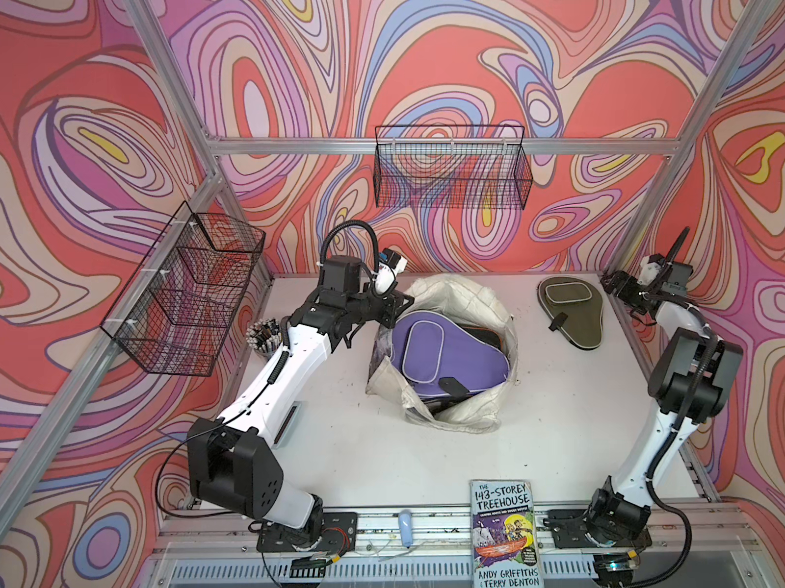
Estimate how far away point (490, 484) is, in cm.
78.6
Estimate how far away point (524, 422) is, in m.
0.901
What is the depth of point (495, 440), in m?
0.870
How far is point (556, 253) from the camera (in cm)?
121.1
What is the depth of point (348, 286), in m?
0.622
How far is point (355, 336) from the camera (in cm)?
71.5
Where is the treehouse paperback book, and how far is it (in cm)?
(508, 505), 75.8 cm
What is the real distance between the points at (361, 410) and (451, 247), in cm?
59.3
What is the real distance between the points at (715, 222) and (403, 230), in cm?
79.8
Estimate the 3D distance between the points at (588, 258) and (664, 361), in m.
0.693
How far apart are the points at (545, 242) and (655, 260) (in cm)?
32.6
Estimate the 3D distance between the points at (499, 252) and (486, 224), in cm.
12.0
